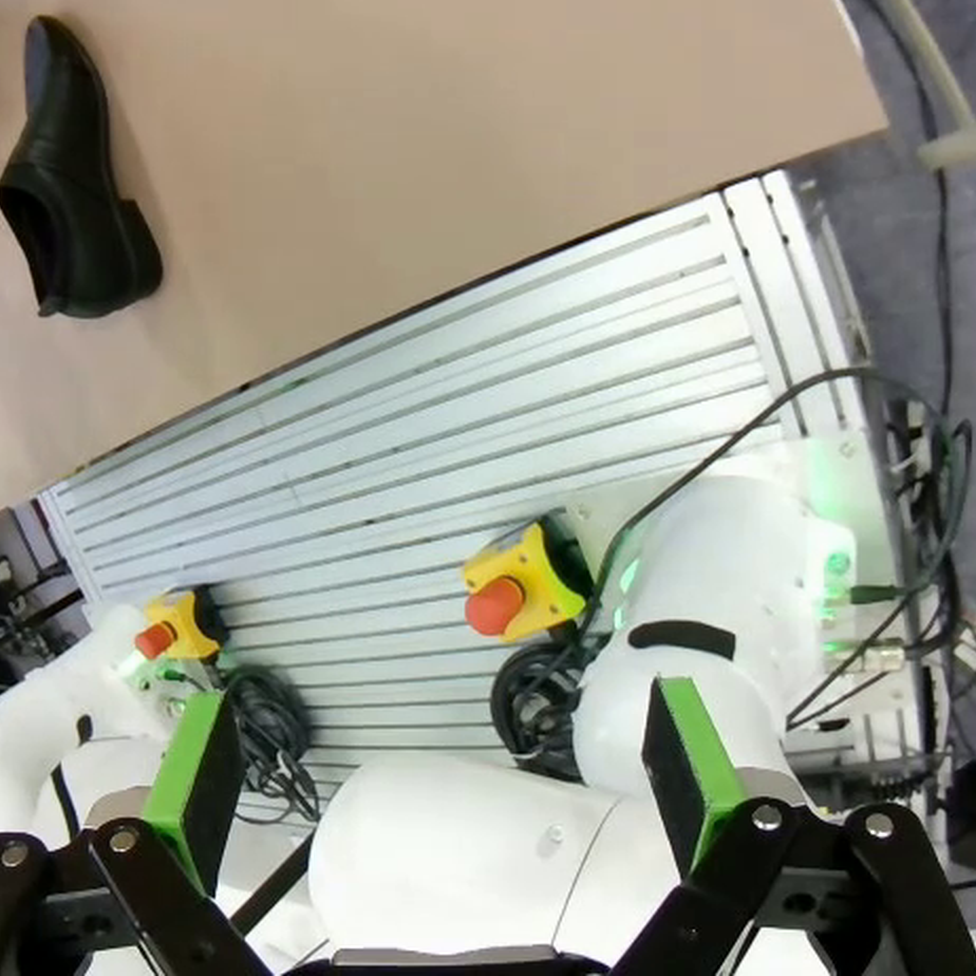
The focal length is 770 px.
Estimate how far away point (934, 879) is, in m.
0.072
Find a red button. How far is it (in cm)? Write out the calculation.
Pixel: (499, 601)
Edge pixels: (475, 630), (510, 580)
Span in pixels = √((510 - 475)² + (630 - 580)²) = 61 px
Physical span ≈ 4.8 cm
Distance = focal length · physical span / span in pixels = 770 · 4.8 / 61 = 60.6 cm
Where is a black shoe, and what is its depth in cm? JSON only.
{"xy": [89, 248], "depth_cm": 49.6}
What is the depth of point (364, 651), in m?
0.822
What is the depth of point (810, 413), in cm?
49.4
